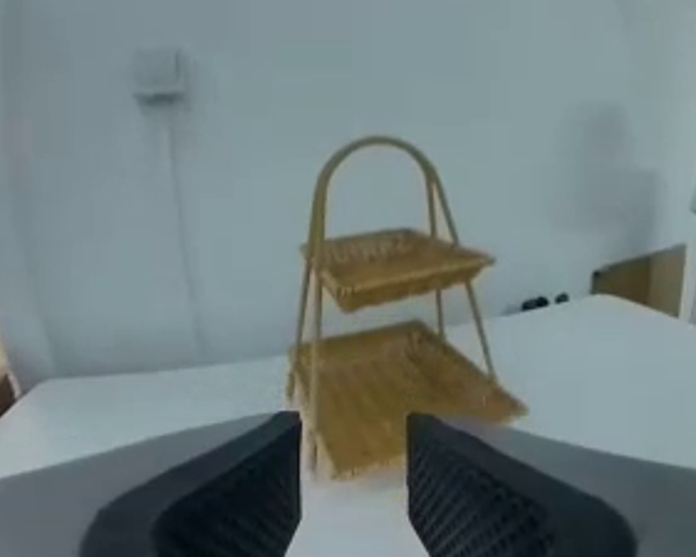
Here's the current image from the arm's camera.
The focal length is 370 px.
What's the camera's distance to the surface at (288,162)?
0.649 meters
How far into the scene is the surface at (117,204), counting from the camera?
0.579 meters
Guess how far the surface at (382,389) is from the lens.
0.494 meters
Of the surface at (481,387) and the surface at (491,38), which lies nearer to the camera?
the surface at (481,387)
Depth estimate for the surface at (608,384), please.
0.471 meters
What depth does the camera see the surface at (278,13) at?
0.563 meters
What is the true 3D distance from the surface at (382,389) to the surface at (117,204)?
0.528 meters
